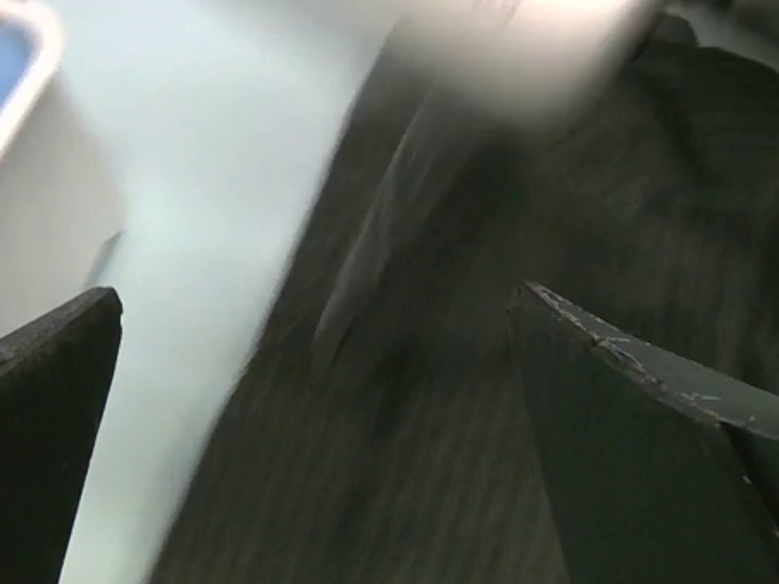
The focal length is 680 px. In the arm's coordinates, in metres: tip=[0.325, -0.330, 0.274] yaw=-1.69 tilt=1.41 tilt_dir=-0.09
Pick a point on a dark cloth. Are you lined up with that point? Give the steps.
Dark cloth: at (366, 497)
Where the gripper would land, going straight down: (388, 474)
Error right in the picture ≈ -0.013 m
Error up in the picture ≈ -0.012 m
Picture right, in the arm's axes = (cos(yaw), sin(yaw)) = (cos(-1.69), sin(-1.69)) = (-0.119, -0.993)
Picture up, in the arm's axes = (-sin(yaw), cos(yaw)) = (0.993, -0.119)
Move = error right * picture right + error up * picture up = -0.013 * (-0.119, -0.993) + (-0.012) * (0.993, -0.119) = (-0.010, 0.014) m
New position = tip + move = (0.325, -0.330) + (-0.010, 0.014) = (0.315, -0.316) m
Distance to move = sqrt((-0.010)^2 + 0.014^2) = 0.017 m
Lined up (within 0.02 m)? 0.017 < 0.02, so yes
